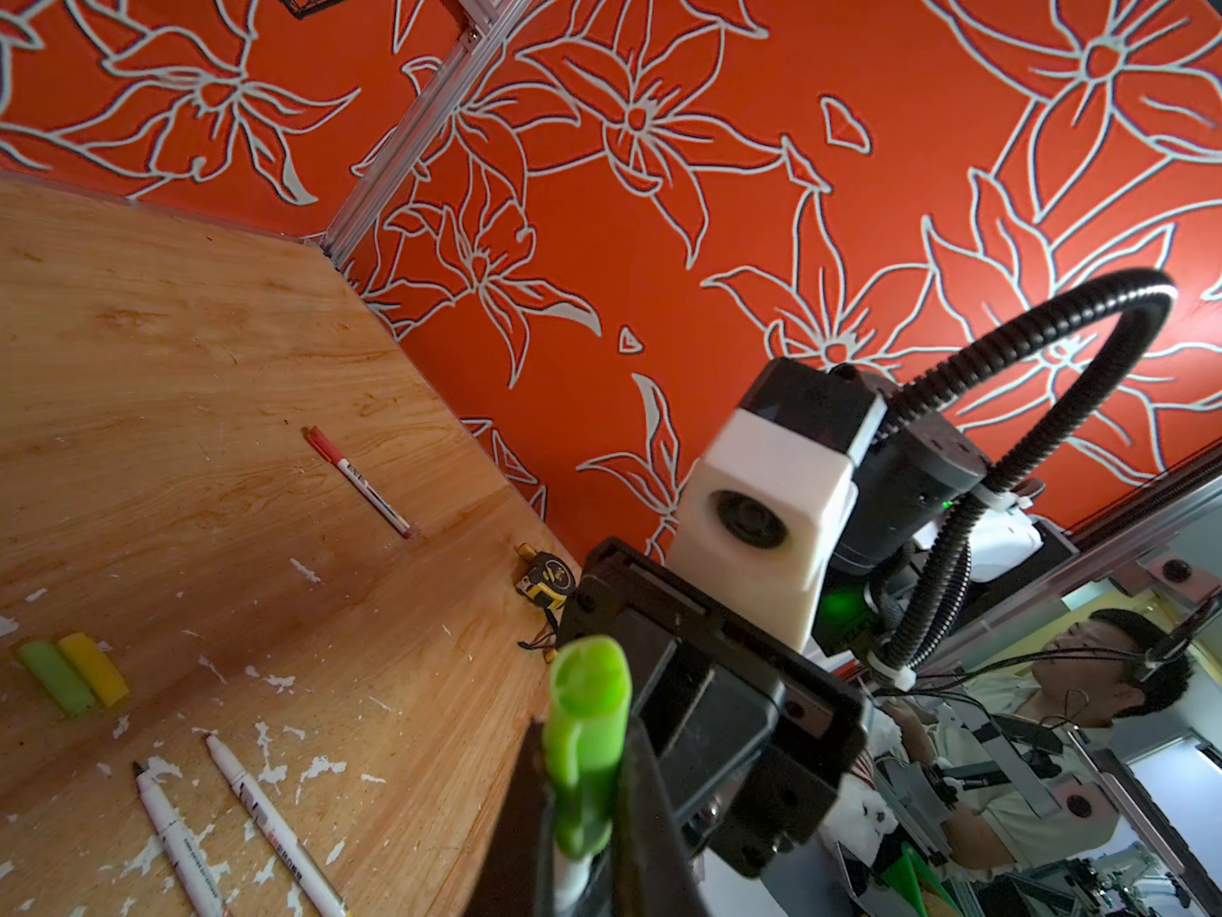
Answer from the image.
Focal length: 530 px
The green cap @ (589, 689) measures one centimetre across.
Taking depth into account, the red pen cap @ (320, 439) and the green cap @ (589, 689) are fifty-two centimetres apart.
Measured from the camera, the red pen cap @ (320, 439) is fifty-three centimetres away.
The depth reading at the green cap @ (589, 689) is seven centimetres.
